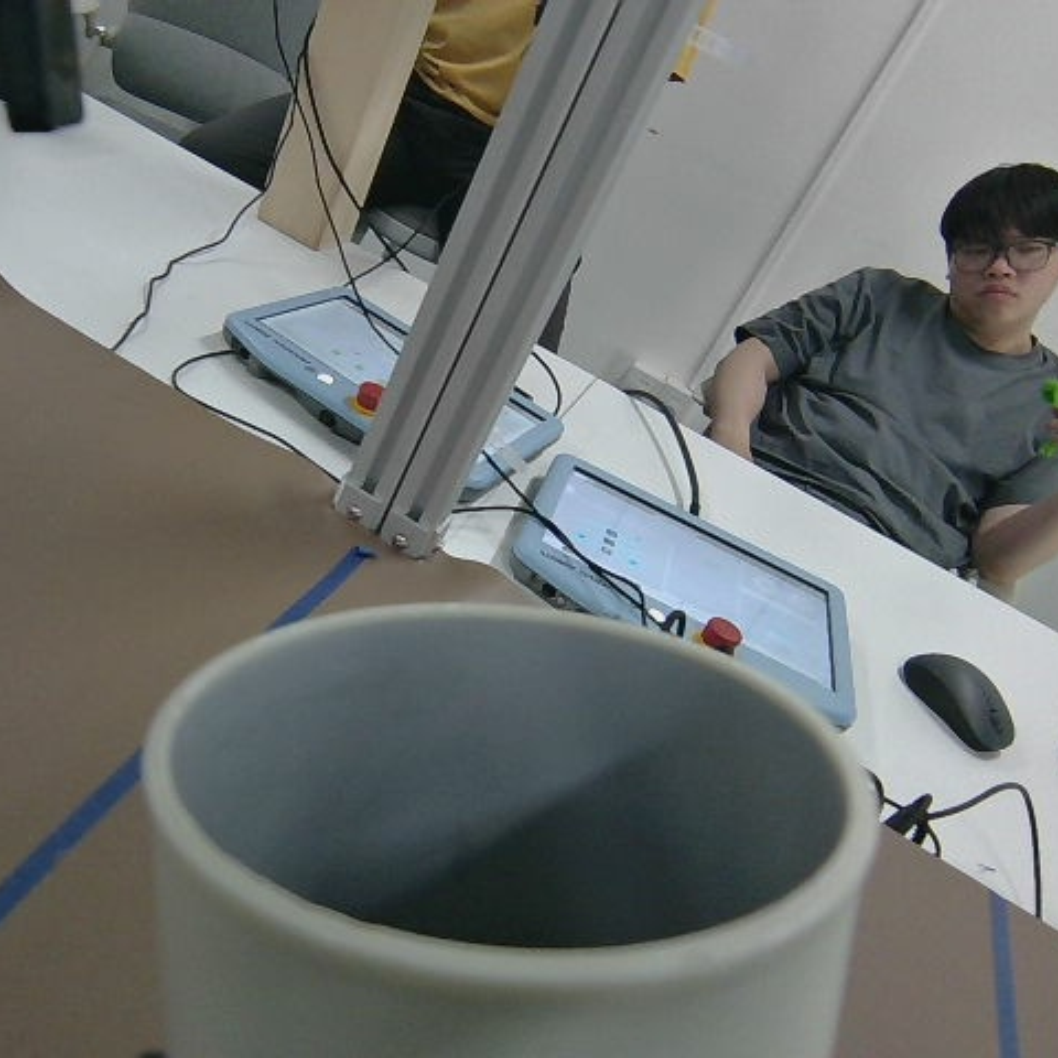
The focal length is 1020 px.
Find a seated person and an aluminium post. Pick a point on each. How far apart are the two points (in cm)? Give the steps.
Seated person: at (935, 397), depth ≈ 162.5 cm
Aluminium post: at (516, 265), depth ≈ 51.6 cm
Gap in the image plane ≈ 81.6 cm
Depth gap = 162.5 − 51.6 = 110.9 cm
Total distance = √(gap in the image plane² + depth gap²) = √(81.6² + 110.9²) = 137.7 cm
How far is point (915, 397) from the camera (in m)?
1.629
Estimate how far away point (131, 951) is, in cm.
36.3
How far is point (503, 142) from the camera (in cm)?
49.5
